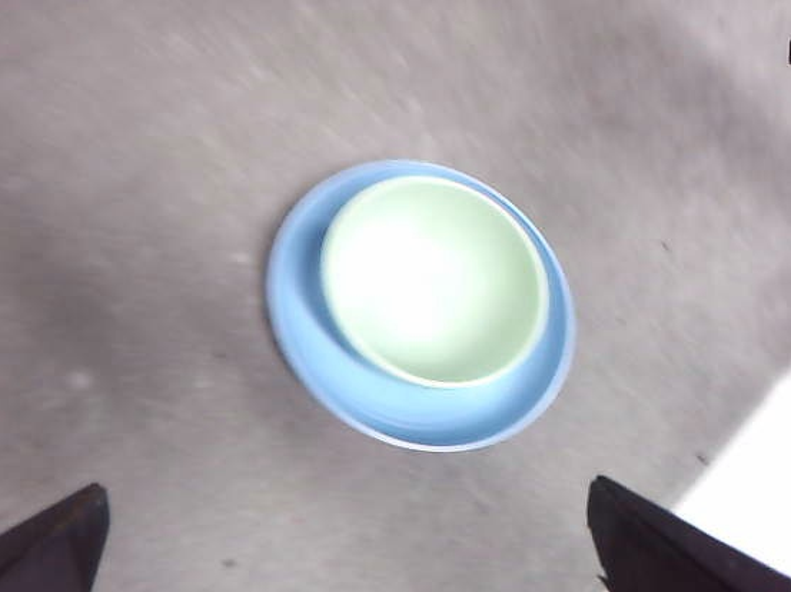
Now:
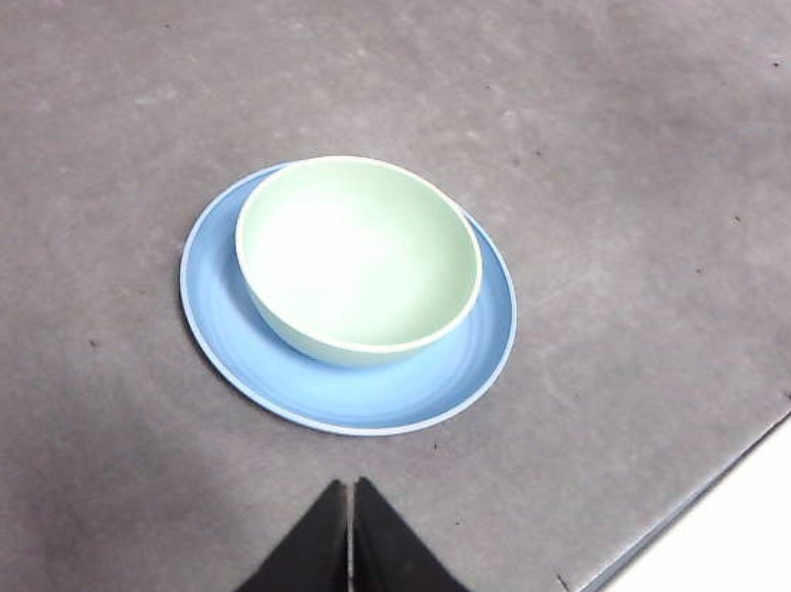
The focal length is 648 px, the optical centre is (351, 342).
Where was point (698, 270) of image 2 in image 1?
[622, 322]
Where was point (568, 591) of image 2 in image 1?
out of view
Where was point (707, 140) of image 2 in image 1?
[642, 147]
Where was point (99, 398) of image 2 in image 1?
hidden
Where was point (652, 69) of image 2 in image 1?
[589, 53]
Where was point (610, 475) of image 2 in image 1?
[526, 577]
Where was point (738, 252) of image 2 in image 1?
[665, 291]
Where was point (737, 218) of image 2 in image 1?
[666, 247]
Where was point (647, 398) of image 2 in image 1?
[564, 484]
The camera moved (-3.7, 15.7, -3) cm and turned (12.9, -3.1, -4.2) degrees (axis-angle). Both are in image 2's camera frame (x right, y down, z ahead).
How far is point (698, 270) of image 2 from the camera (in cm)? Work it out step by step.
Match in image 1: (622, 322)
Lens distortion: small
With the camera's turn undone = (622, 322) rotated by (-12.9, 3.1, 4.2) degrees = (666, 493)
Shift in y = 493 - 270 = 223 px
Pixels from centre = 493 - 342 = 151 px
Depth = (focal length * move down - pixels from centre * move ahead) / shift = (648 * 15.7 - 151 * (-3)) / 223 = (10173.6 - (-453)) / 223 = 10626.6 / 223 = 47.7 cm
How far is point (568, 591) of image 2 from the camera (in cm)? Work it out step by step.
Match in image 1: out of view, so can't triangulate
Estimated depth ~ 33.3 cm
